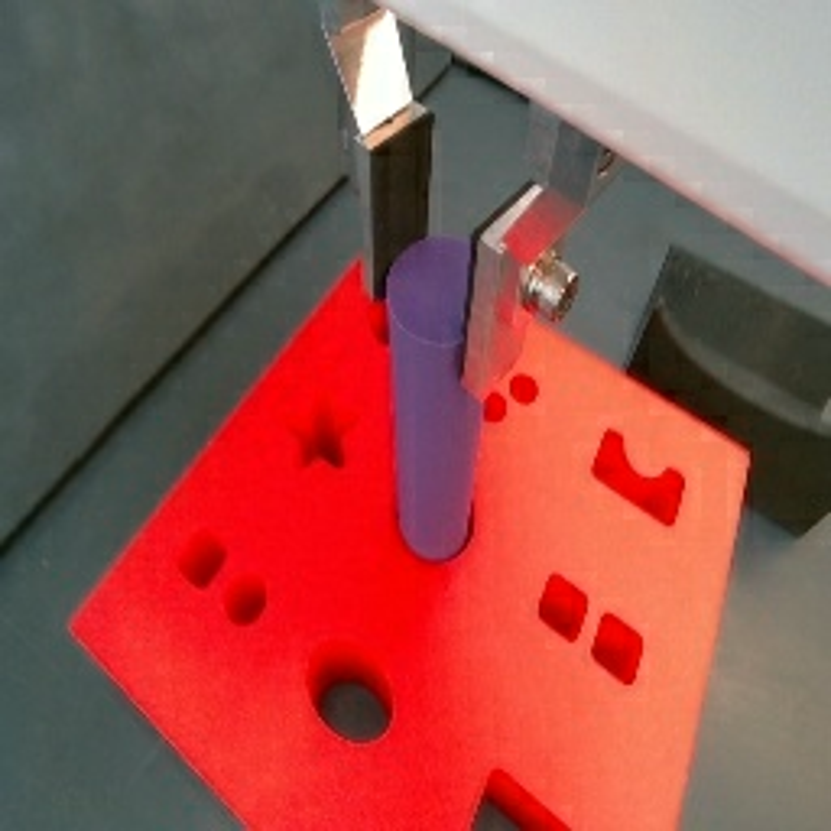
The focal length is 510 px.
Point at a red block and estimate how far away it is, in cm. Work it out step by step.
Position in the image: (553, 670)
Opposite edges: (162, 500), (707, 682)
Span in the image = √((707 − 162)² + (682 − 500)²) = 575 px
Physical span ≈ 24.0 cm
Distance from the camera = focal length × physical span / span in the image = 510 × 24.0 / 575 = 21.3 cm
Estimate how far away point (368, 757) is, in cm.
18.7
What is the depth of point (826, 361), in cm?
31.8
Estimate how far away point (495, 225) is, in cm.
11.8
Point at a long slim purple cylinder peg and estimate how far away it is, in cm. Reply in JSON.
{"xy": [436, 420], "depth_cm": 16.2}
